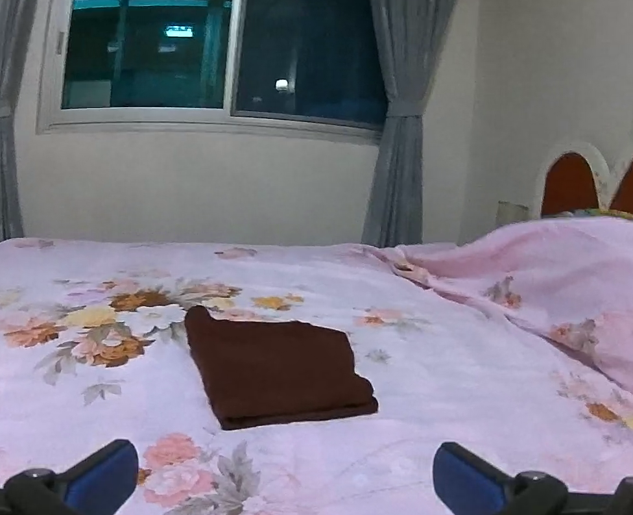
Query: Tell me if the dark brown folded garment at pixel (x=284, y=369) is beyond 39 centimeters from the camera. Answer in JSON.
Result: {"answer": true}
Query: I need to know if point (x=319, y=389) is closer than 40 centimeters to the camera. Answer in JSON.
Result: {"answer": false}
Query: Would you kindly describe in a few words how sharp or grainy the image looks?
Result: Slightly soft and grainy.
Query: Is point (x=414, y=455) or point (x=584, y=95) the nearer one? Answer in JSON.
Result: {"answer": "point (x=414, y=455)"}
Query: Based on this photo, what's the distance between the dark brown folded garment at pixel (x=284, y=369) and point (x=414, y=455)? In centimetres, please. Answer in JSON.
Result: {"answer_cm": 22.7}
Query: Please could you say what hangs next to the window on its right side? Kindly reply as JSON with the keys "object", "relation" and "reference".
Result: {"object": "grey curtain", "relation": "next to", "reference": "window"}
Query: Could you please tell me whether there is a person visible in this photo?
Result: No, there isn't.
